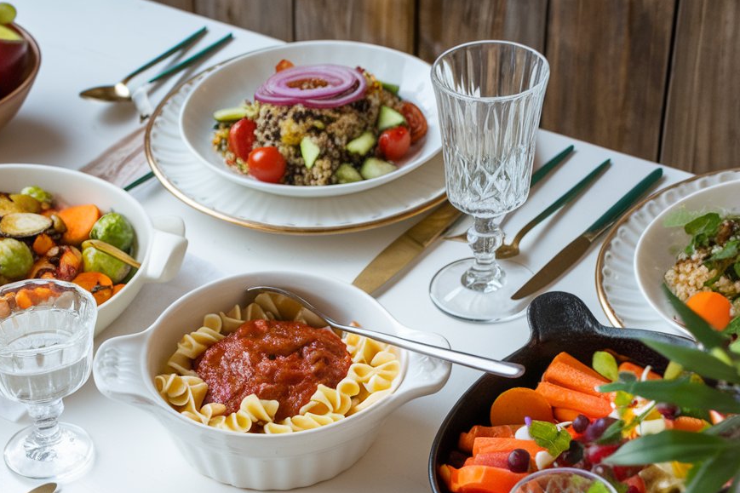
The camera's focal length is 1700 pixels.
[request] Depth to the crystal wine glass at pixel (x=485, y=166), please.
(A) 1.82 metres
(B) 1.30 metres
[reply] (B) 1.30 metres
[request] Any idea how far the cast iron skillet at pixel (x=536, y=354) is from the gold knife at pixel (x=426, y=236)?
(A) 0.16 metres
(B) 0.47 metres
(C) 0.33 metres
(D) 0.23 metres
[reply] (D) 0.23 metres
[request] What's the camera depth reading for the gold-rimmed plate at pixel (x=273, y=206)?
(A) 1.45 metres
(B) 2.80 metres
[reply] (A) 1.45 metres
